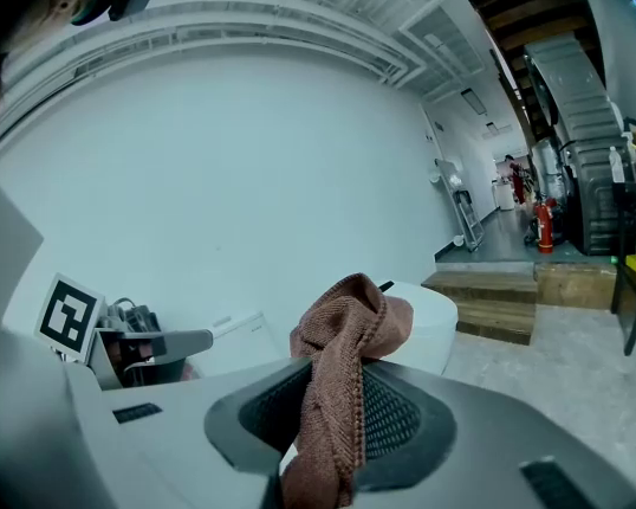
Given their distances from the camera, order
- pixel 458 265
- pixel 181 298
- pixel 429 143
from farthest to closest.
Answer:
pixel 429 143
pixel 458 265
pixel 181 298

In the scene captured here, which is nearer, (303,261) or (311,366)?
(311,366)

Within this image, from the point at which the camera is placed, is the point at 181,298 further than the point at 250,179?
No

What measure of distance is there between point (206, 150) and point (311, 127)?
28.26 inches

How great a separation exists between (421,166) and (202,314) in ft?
7.732

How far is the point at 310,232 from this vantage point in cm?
108.0

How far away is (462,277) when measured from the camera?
1.308 m

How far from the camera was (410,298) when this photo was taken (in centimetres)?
85.3

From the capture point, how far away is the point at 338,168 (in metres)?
1.213

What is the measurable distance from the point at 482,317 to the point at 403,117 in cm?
221.8

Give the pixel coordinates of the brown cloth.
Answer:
(337, 433)

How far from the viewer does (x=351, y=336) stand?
9.0 cm

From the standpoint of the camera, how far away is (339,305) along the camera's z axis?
102 mm

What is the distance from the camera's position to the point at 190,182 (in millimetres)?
808

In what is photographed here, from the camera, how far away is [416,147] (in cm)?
173.7

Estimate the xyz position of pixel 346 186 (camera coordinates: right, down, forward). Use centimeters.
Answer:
(20.2, -49.0, 123.4)

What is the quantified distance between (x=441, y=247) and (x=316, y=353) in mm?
2192

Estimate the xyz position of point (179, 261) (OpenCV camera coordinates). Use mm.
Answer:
(-675, 22, 763)
